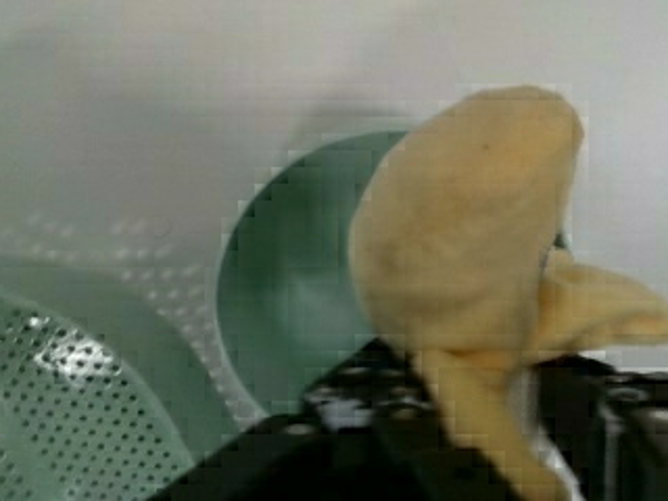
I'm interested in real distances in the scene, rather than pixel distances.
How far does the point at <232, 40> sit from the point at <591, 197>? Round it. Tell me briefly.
Straight line: 18 centimetres.
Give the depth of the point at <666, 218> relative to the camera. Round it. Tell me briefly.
It's 28 centimetres away.
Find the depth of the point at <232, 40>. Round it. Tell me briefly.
It's 31 centimetres away.
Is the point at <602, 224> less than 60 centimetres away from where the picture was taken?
Yes
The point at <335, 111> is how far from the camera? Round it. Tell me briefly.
I'd say 30 centimetres.
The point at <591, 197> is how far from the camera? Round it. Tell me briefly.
28 centimetres, roughly.
